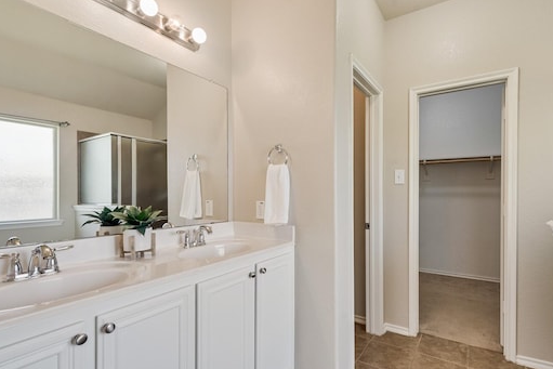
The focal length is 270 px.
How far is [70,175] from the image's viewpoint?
1298 mm

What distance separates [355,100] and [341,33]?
3.34ft

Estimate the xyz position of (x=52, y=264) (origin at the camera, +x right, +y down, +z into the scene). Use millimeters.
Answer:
(-841, 308, 1102)

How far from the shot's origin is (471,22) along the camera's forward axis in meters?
1.93

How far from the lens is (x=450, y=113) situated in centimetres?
331

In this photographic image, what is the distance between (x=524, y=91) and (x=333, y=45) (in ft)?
4.57

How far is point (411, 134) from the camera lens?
6.91 feet

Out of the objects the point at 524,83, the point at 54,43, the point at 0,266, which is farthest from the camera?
the point at 524,83

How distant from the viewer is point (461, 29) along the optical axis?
197 centimetres

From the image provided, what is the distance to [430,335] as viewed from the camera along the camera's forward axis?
6.80 ft

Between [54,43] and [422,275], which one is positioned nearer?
[54,43]

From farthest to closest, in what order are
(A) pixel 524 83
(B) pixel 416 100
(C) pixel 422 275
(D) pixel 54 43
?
(C) pixel 422 275, (B) pixel 416 100, (A) pixel 524 83, (D) pixel 54 43

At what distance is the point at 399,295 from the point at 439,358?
50cm

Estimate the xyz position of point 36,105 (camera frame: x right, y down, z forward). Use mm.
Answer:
(-992, -326, 1244)

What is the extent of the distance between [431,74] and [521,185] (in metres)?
1.06

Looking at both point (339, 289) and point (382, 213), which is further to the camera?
point (382, 213)

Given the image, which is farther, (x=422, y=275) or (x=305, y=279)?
(x=422, y=275)

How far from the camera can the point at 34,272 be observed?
1054 mm

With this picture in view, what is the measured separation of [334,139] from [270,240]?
722 mm

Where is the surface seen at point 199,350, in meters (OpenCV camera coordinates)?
(-0.30, 0.67, 1.09)

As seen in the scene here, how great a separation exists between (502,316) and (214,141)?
8.10 feet

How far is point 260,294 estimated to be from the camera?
4.49ft

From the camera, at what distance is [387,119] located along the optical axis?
224cm
